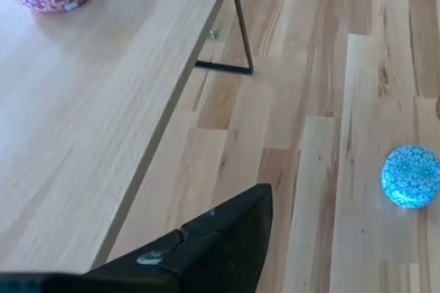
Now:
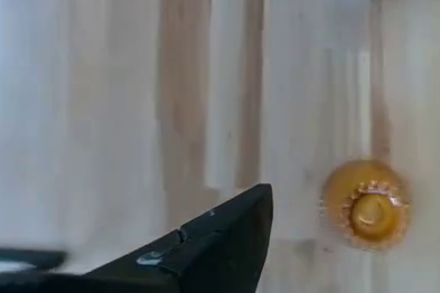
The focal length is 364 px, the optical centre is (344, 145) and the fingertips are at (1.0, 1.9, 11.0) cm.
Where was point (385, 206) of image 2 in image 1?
out of view
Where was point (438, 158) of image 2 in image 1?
out of view
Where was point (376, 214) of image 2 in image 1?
out of view
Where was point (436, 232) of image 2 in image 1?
out of view
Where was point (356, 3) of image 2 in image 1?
[407, 224]
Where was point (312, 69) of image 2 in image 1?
[371, 276]
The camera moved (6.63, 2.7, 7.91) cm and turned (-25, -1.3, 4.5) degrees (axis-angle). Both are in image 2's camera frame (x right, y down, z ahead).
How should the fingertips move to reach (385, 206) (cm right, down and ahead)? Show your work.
Match in image 1: out of view, so can't triangulate
Depth ≈ 20.9 cm
Right of the camera = (x - centre x) × depth / focal length = (385 - 344) × 20.9 / 364 = 2.4 cm
Down from the camera = (y - centre y) × depth / focal length = (206 - 145) × 20.9 / 364 = 3.5 cm
Offset = (right, down, depth) - fingertips = (2.4, 3.5, 20.9) - (1.0, 1.9, 11.0) = (1.4, 1.6, 9.9) cm
Between the fingers? no
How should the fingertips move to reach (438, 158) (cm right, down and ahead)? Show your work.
Match in image 1: out of view, so can't triangulate
Depth ≈ 29.9 cm
Right of the camera = (x - centre x) × depth / focal length = (438 - 344) × 29.9 / 364 = 7.7 cm
Down from the camera = (y - centre y) × depth / focal length = (158 - 145) × 29.9 / 364 = 1.1 cm
Offset = (right, down, depth) - fingertips = (7.7, 1.1, 29.9) - (1.0, 1.9, 11.0) = (6.7, -0.8, 18.9) cm
Between the fingers? no
